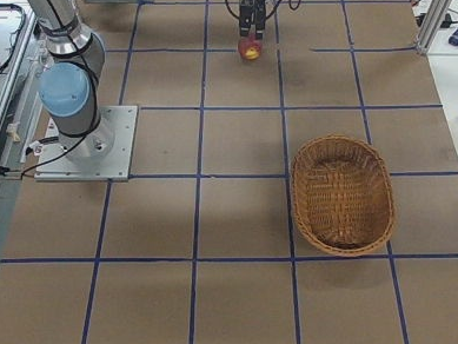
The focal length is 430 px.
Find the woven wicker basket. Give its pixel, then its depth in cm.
(344, 186), 114.2 cm
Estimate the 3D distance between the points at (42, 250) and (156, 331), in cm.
35.9
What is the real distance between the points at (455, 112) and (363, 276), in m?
0.69
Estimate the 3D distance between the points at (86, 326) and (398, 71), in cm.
116.2
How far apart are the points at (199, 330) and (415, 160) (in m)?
0.73
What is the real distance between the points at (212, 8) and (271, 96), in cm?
44.9
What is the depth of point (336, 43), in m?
1.44
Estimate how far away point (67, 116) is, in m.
1.05
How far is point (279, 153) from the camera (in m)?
1.22
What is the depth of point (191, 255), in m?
1.07
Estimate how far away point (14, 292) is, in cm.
102.6
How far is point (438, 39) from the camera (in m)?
1.55
